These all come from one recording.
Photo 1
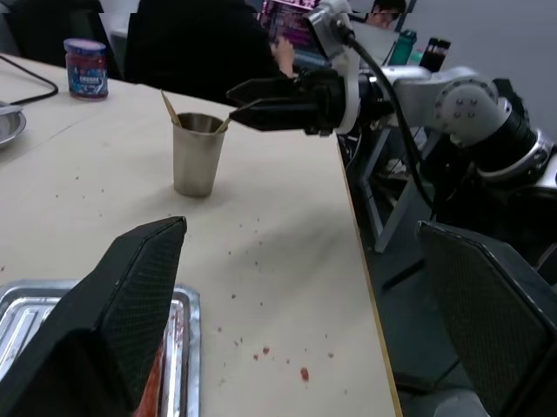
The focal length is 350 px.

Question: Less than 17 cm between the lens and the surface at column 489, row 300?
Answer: Yep

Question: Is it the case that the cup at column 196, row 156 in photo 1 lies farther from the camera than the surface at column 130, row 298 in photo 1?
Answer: Yep

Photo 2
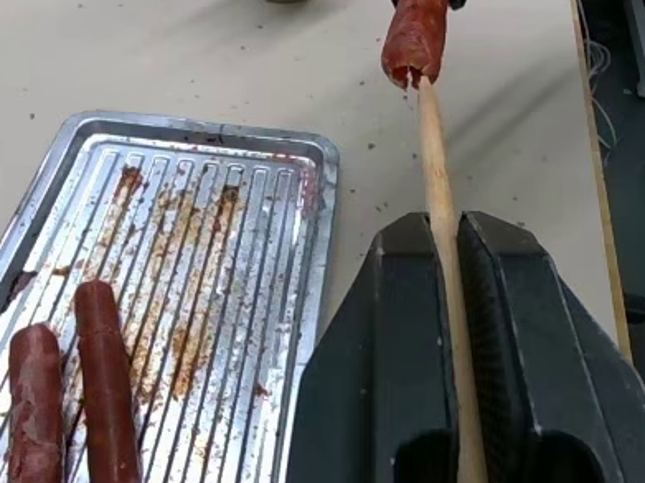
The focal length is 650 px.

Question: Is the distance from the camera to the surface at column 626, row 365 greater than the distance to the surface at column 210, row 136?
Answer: Nope

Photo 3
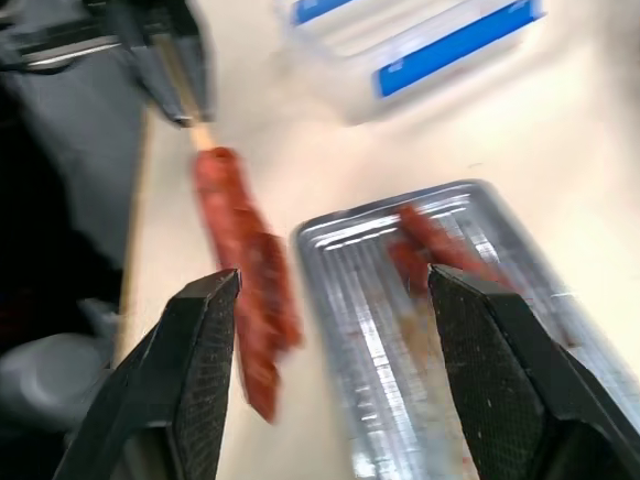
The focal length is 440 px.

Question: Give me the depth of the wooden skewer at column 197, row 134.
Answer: 17 cm.

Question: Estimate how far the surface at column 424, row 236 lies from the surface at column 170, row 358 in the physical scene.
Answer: Best guess: 23 cm.

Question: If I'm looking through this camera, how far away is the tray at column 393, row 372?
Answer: It's roughly 24 cm from the lens.

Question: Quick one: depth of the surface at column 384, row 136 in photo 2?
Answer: It's 36 cm away.

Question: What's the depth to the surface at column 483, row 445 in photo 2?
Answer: 7 cm, roughly.

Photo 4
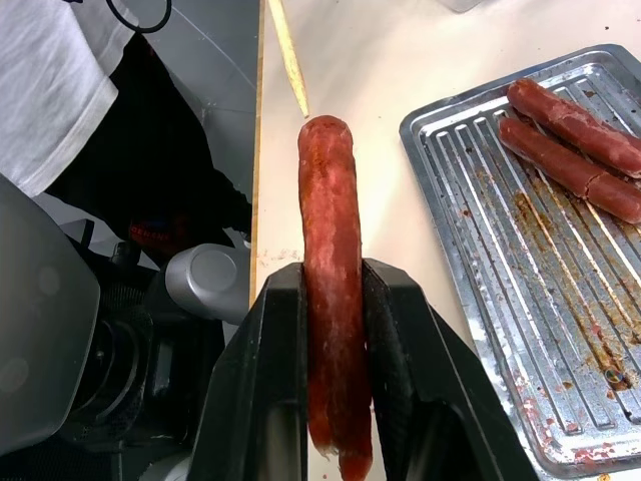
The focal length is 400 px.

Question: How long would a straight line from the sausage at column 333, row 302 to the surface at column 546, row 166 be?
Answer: Best guess: 19 cm.

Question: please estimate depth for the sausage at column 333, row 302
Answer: About 8 cm.

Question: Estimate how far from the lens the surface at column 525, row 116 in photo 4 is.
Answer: I'd say 25 cm.

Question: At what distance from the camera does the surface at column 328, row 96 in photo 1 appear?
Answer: The depth is 30 cm.

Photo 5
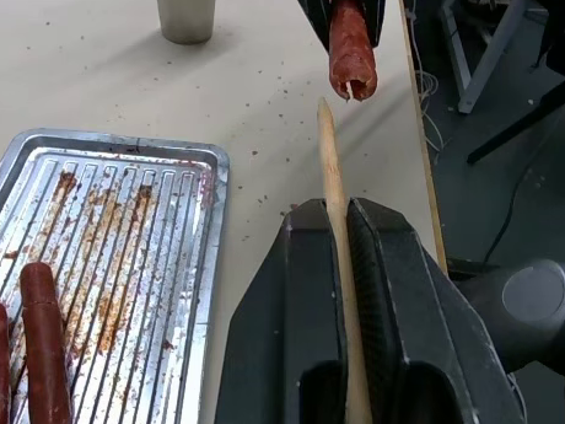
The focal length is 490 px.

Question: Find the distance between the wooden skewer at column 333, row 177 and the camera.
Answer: Roughly 12 cm from the viewpoint.

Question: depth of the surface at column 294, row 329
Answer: Maybe 6 cm.

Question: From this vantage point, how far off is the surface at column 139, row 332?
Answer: Estimated at 25 cm.

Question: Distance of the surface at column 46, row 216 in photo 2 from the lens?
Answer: About 32 cm from the camera.

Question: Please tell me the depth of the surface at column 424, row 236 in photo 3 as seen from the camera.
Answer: Close to 27 cm.

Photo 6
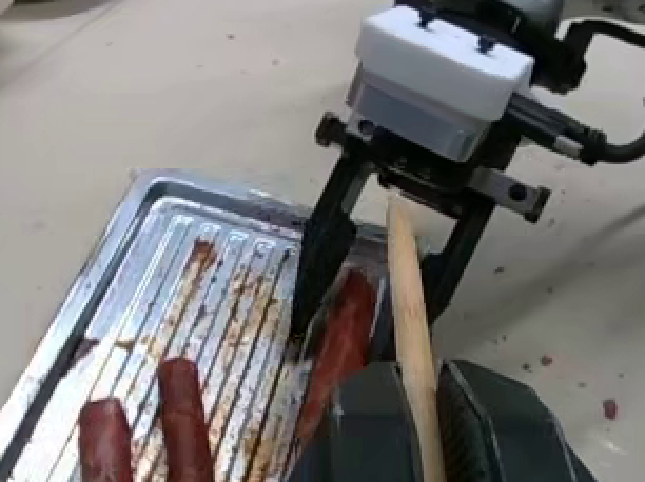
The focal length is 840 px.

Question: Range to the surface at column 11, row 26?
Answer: The camera is 50 cm from the surface at column 11, row 26.

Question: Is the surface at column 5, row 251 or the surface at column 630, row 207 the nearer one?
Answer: It's the surface at column 5, row 251.

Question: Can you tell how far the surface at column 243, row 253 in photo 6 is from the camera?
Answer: Approximately 37 cm.

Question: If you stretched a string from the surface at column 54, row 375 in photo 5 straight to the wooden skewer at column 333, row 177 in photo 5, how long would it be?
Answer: Just about 18 cm.

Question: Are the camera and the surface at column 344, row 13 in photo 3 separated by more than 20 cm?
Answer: Yep

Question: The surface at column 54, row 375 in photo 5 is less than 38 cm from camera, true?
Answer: Yep

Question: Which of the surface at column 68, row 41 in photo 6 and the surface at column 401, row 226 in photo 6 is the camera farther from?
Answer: Farther: the surface at column 68, row 41 in photo 6

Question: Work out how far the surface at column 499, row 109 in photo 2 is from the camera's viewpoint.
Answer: Close to 39 cm.

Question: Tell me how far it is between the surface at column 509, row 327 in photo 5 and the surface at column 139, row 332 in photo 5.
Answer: It comes to 32 cm.

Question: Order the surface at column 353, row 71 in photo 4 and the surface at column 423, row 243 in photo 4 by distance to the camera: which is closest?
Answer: Should be the surface at column 423, row 243 in photo 4.

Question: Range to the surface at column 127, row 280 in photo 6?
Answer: 35 cm.

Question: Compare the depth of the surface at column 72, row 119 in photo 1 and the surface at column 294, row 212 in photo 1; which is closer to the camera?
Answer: The surface at column 294, row 212 in photo 1.

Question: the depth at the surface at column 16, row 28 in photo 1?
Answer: That's 78 cm.

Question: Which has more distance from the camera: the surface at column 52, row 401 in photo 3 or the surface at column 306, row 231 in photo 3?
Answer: The surface at column 52, row 401 in photo 3 is farther.

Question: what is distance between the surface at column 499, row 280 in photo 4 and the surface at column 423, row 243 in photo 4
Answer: ~5 cm

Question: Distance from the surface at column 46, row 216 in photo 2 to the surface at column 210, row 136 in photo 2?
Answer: Just about 9 cm.

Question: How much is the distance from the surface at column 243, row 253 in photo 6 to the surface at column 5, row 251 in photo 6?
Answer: They're about 10 cm apart.

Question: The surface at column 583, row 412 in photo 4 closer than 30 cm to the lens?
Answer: Yep

